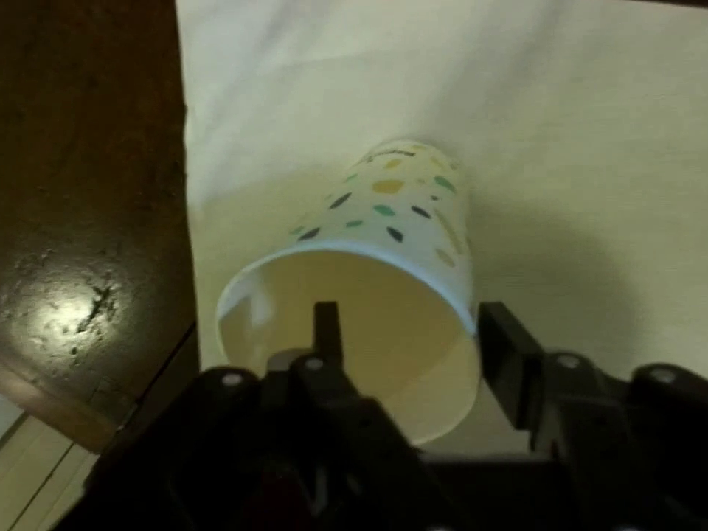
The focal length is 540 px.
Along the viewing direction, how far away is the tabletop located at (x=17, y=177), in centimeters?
The tabletop located at (x=17, y=177) has a depth from the camera of 30 centimeters.
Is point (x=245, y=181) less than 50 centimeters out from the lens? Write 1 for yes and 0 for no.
1
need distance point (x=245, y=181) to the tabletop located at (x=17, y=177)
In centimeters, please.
As the crow flies, point (x=245, y=181) to the tabletop located at (x=17, y=177) is 14 centimeters.
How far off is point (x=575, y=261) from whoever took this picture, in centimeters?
The range from the camera to point (x=575, y=261) is 26 centimeters.
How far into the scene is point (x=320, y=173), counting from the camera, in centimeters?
Relative to the camera, point (x=320, y=173) sits at a depth of 26 centimeters.
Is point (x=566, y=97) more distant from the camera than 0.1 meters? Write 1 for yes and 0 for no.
1
